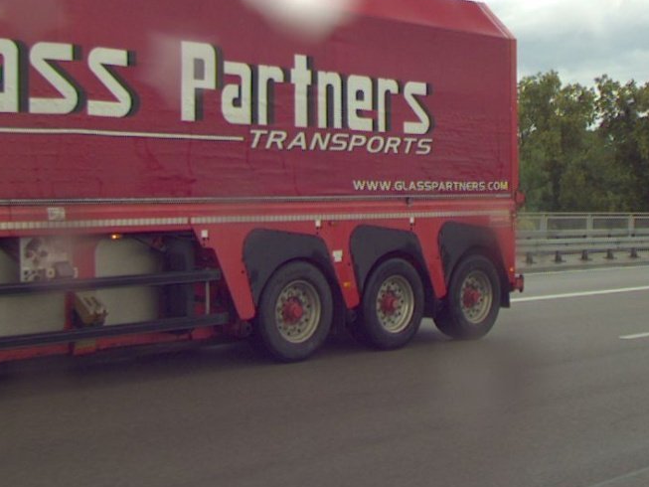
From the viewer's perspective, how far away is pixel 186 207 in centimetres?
870

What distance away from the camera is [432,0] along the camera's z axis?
37.4 ft

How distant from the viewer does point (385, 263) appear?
10.4m

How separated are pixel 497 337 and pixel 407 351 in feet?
5.20

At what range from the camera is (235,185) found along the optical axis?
9.10 meters

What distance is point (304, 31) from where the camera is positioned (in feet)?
31.6

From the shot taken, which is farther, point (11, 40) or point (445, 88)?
point (445, 88)

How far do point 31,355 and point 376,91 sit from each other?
444 centimetres

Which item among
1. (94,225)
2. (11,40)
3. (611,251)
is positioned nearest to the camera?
(11,40)

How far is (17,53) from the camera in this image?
761 cm

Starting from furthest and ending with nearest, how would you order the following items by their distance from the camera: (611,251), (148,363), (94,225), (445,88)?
(611,251) > (445,88) > (148,363) > (94,225)

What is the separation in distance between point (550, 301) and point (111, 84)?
9465 mm

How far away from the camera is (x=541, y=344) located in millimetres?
10887

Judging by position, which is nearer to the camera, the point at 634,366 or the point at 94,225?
the point at 94,225

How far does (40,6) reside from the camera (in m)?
7.72

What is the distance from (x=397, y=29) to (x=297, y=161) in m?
2.00

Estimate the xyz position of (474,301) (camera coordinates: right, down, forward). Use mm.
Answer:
(1734, 650, 11549)

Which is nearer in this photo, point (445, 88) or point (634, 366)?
point (634, 366)

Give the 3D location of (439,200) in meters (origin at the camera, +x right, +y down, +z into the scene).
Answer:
(1.29, -0.47, 11.08)

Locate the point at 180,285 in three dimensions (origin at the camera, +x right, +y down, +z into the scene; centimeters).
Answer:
(-136, 38, 930)

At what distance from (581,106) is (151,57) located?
73.6 m

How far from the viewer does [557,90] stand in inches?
3162

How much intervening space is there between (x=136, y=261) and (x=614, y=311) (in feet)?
26.7
